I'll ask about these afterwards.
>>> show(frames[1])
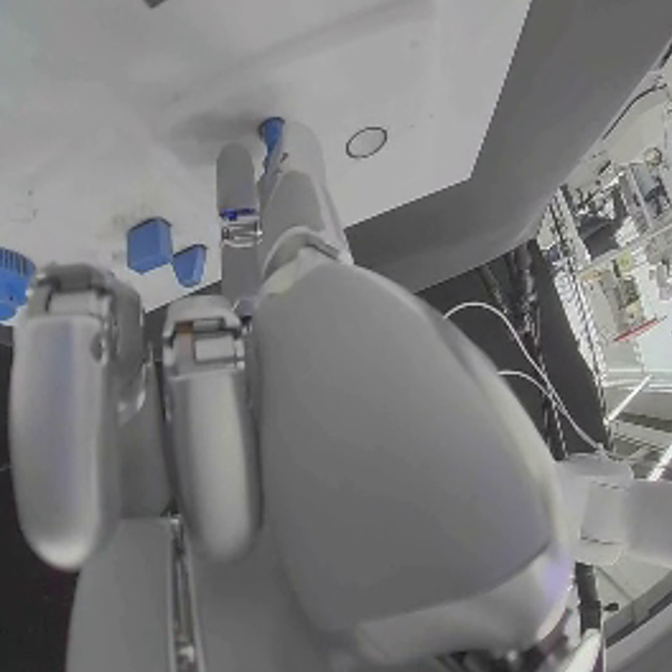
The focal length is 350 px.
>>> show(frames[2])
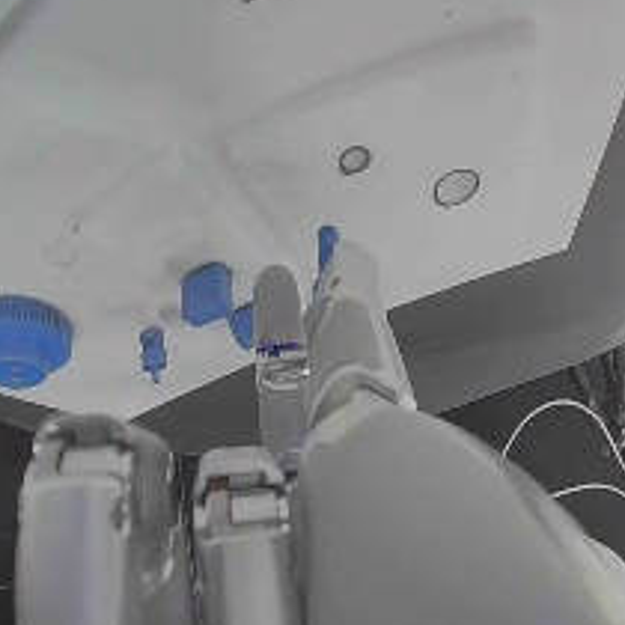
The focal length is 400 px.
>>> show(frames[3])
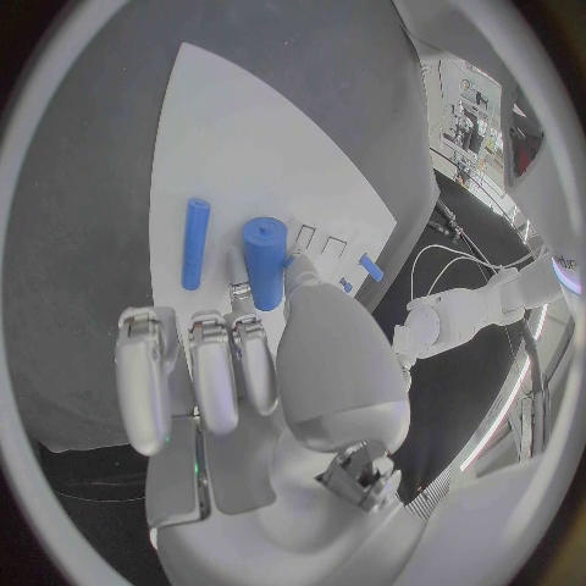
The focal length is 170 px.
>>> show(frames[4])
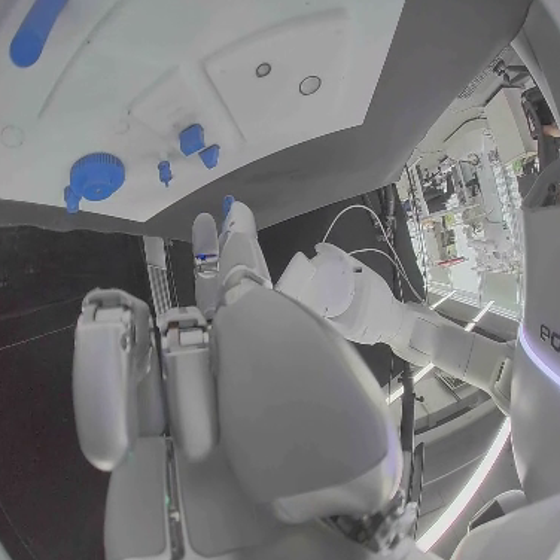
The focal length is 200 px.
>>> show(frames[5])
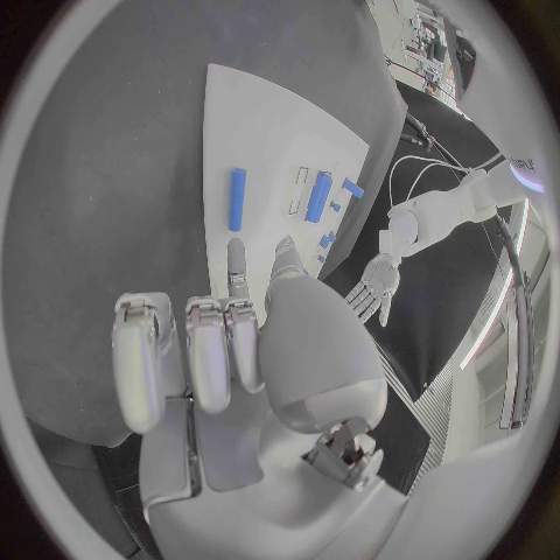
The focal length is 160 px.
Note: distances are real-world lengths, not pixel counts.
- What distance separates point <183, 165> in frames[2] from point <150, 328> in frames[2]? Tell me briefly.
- Around 0.096 m, point to point.
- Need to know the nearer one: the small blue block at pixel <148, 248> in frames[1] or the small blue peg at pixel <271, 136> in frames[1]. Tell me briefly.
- The small blue peg is in front.
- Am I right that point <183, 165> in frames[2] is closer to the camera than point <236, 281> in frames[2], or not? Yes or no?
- Yes.
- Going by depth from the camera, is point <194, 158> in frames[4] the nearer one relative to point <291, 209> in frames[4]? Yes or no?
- Yes.
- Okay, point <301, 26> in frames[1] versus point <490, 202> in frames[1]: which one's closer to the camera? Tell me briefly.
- Point <301, 26> in frames[1] sits closer.
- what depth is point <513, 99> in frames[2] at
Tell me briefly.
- Looks like 0.139 m.
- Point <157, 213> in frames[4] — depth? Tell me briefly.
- 0.319 m, roughly.
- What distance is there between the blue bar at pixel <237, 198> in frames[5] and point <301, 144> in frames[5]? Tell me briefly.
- Best guess: 0.110 m.
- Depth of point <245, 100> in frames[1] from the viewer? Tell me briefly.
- That's 0.115 m.
